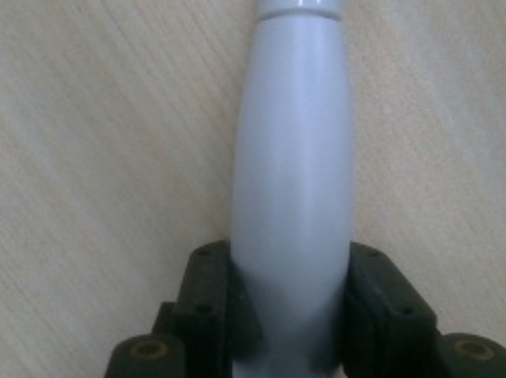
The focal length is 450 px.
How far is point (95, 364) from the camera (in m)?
0.122
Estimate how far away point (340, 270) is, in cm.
8.5
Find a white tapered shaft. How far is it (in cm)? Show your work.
Position in the image: (293, 167)
Opposite edges: (231, 246), (348, 247)
Apparent span = √((348 − 231)² + (247 − 246)²) = 117 px
True span ≈ 2.2 cm
Distance = focal length × true span / apparent span = 450 × 2.2 / 117 = 8.5 cm
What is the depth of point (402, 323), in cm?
7.0
